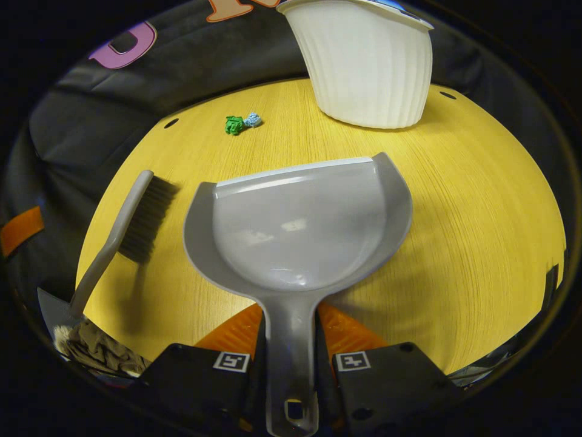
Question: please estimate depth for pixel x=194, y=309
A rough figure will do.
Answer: It's roughly 156 mm from the lens.

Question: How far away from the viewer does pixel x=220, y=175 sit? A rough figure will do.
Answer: Looks like 245 mm.

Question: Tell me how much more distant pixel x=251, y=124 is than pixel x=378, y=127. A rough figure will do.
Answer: Roughly 59 mm.

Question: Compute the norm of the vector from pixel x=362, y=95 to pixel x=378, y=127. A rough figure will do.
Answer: About 63 mm apart.

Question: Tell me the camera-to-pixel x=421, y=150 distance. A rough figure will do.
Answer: Roughly 202 mm from the viewpoint.

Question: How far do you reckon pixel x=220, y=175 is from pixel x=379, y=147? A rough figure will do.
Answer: Looks like 215 mm.

